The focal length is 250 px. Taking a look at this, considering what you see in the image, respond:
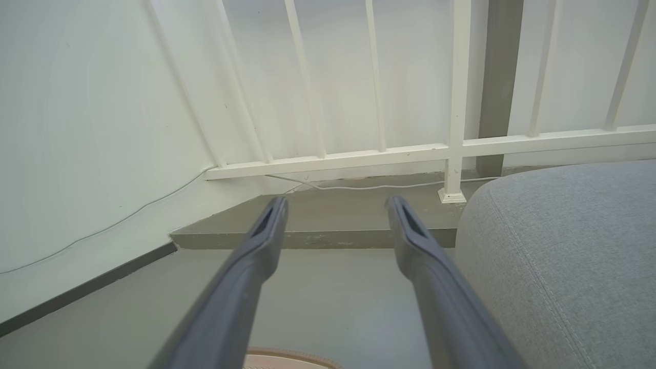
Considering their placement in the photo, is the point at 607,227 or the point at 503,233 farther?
the point at 503,233

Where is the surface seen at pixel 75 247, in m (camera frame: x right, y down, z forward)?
(-0.823, 0.207, 0.769)

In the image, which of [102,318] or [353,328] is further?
[102,318]

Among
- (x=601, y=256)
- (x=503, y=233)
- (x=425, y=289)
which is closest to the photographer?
(x=425, y=289)

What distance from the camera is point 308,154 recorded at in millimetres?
1053

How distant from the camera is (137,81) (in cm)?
73.2

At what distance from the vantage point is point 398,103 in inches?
35.19

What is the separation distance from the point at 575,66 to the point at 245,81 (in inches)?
34.67

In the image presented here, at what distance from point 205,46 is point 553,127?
3.532 feet

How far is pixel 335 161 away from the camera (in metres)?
0.79

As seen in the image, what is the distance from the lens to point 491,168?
86.6 cm

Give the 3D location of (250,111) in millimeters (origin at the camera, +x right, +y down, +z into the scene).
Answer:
(-240, -221, 769)

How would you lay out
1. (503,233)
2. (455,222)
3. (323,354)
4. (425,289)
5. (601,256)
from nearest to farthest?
(425,289)
(601,256)
(503,233)
(323,354)
(455,222)

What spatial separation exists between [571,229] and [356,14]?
0.78m

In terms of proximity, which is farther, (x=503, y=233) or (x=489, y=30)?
(x=489, y=30)

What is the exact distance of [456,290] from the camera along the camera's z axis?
0.07 metres

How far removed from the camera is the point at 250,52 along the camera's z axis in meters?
0.89

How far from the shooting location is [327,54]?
2.766ft

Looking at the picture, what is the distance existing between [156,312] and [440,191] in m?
0.94

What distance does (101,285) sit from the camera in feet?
2.78

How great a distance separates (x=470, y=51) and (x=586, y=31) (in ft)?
0.95

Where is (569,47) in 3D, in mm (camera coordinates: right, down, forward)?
(597, -338, 586)

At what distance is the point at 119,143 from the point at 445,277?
0.98m
